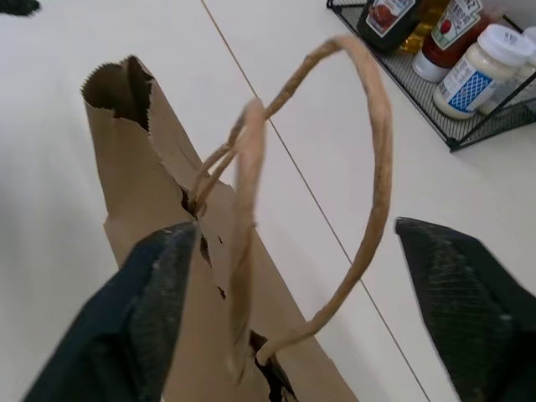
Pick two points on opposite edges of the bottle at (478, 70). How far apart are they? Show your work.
Physical size ≈ 5.2 cm
Endpoints: (462, 56), (497, 87)
Apparent size = √((497 − 462)² + (87 − 56)²) = 47 px
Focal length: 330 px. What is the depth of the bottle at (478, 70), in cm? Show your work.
Depth = focal length × physical size ÷ apparent size = 330 × 5.2 ÷ 47 = 36.5 cm
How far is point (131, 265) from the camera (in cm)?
7.4
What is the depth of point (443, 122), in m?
0.41
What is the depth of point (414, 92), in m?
0.43
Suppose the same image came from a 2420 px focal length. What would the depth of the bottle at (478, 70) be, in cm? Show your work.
Depth = focal length × physical size ÷ apparent size = 2420 × 5.2 ÷ 47 = 267.7 cm
